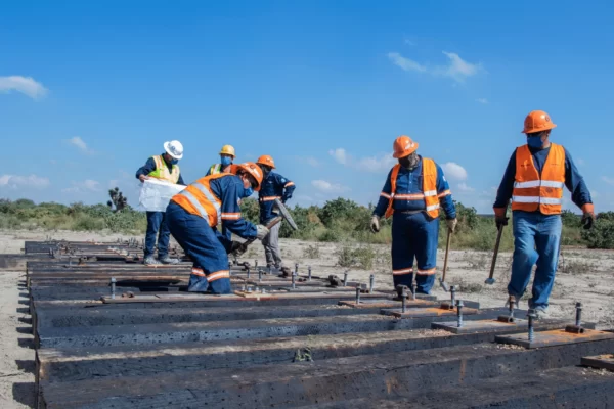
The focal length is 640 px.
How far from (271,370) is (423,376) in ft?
2.62

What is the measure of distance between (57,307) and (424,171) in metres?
4.04

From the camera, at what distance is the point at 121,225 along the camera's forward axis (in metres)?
28.8

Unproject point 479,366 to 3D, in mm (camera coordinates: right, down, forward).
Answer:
(951, 894, 3535)

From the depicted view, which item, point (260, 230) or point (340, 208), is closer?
point (260, 230)

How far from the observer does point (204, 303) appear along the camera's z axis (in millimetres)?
5508

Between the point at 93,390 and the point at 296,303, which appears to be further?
the point at 296,303

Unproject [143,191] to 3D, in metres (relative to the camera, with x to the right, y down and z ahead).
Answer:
(-2.23, -0.17, 8.74)

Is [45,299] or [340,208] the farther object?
[340,208]

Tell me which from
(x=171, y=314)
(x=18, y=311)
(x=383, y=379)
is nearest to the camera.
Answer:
(x=383, y=379)

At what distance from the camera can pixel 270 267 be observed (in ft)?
33.1

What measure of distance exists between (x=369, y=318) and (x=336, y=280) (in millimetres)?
2446

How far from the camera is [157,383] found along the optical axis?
281 centimetres

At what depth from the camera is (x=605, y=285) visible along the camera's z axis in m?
11.4

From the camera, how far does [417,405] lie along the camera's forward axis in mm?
2686

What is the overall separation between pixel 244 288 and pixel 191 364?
2.74 metres

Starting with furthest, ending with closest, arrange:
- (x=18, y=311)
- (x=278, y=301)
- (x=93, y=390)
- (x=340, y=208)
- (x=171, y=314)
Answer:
(x=340, y=208), (x=18, y=311), (x=278, y=301), (x=171, y=314), (x=93, y=390)

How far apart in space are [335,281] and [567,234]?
23.4 metres

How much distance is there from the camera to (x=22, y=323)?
6520 millimetres

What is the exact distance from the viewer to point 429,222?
22.9 feet

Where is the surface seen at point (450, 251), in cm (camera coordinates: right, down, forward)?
(483, 156, 2155)

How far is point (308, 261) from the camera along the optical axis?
16094 mm

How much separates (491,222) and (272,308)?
1081 inches
